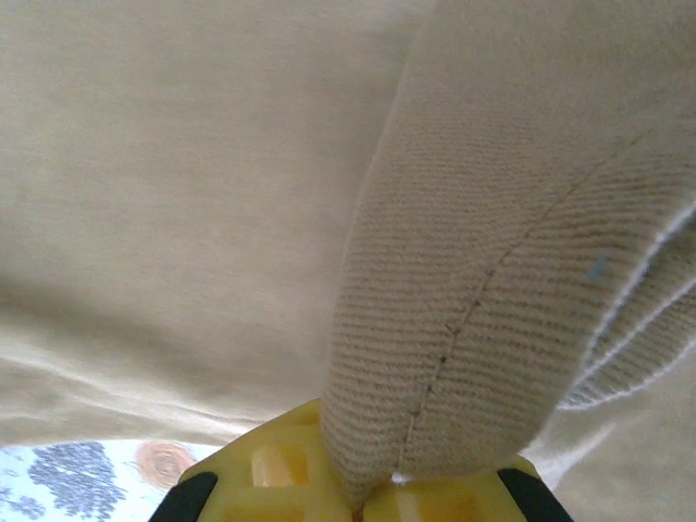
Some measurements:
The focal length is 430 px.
distance camera the spot at <325, 249> -> 0.193 m
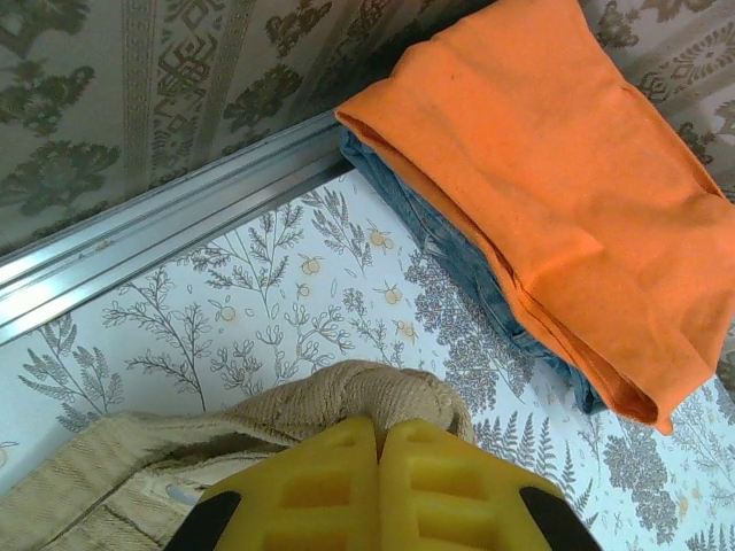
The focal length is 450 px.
distance camera the spot at <200, 299> -> 0.280 m
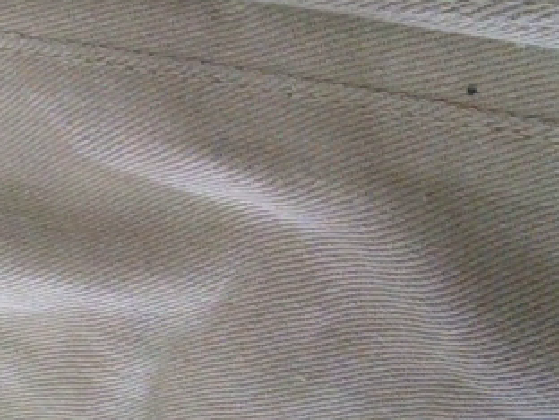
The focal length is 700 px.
distance camera the spot at <194, 327> -> 0.156 m
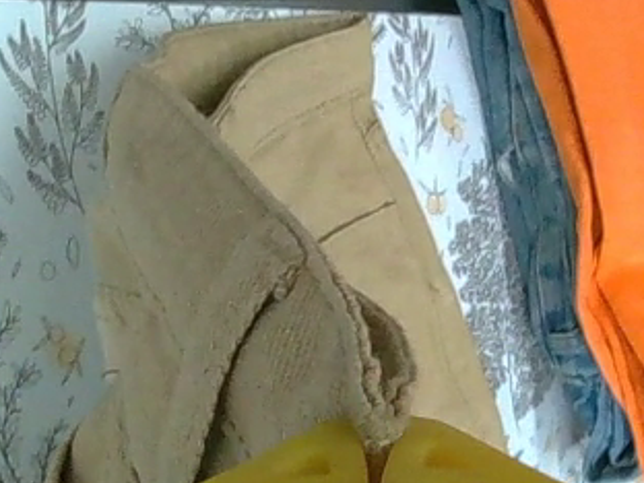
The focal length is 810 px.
distance camera the spot at <581, 141> -> 0.407 m
